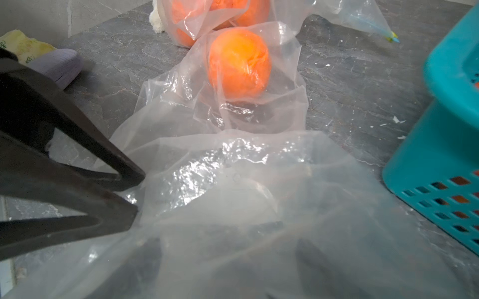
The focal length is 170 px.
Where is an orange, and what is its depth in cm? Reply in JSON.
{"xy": [240, 62], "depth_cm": 17.6}
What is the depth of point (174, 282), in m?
0.129
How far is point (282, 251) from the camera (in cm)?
13.3
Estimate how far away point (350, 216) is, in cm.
14.3
